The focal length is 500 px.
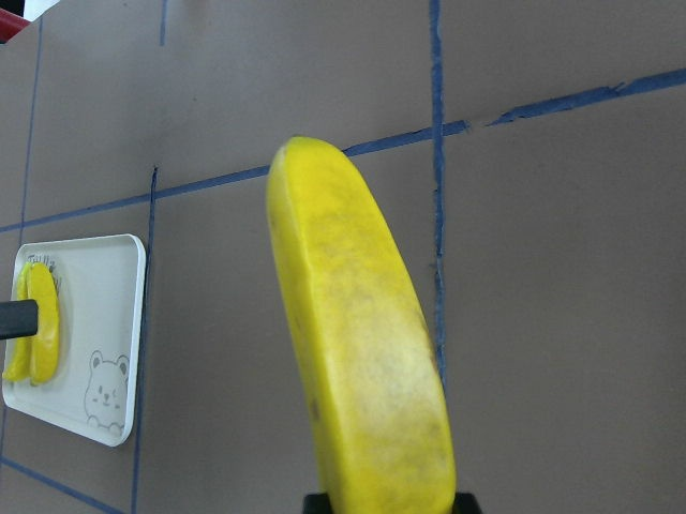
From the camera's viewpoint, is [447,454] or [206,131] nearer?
[447,454]

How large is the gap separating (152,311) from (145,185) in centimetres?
16.7

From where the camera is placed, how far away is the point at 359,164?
44.7 centimetres

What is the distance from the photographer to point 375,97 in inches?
17.46

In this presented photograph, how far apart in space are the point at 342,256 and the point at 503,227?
253 millimetres

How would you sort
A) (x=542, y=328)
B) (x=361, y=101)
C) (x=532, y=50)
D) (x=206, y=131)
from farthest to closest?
(x=206, y=131), (x=361, y=101), (x=532, y=50), (x=542, y=328)

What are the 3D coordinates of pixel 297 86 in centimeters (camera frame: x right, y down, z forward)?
(-4.8, -17.2, 50.4)

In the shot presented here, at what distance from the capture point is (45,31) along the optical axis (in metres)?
0.91

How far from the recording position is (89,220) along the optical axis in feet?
2.40

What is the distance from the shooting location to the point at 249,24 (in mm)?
560

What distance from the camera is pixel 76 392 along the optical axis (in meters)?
0.70

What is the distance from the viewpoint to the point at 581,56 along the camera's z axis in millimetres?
343

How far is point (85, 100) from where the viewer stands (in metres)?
0.78

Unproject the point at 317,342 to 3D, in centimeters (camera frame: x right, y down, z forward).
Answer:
(-0.7, 2.2, 12.8)

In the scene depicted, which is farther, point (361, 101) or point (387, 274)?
point (361, 101)

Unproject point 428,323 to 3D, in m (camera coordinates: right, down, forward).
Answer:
(0.066, 0.054, 0.389)

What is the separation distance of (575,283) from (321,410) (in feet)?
0.85

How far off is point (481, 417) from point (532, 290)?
0.10 m

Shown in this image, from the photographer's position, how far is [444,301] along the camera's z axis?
383 mm

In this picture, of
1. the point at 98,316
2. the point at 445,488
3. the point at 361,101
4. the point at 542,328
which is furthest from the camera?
the point at 98,316

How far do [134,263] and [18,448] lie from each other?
415 mm

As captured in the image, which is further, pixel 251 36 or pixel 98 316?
pixel 98 316

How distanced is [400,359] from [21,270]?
2.771ft
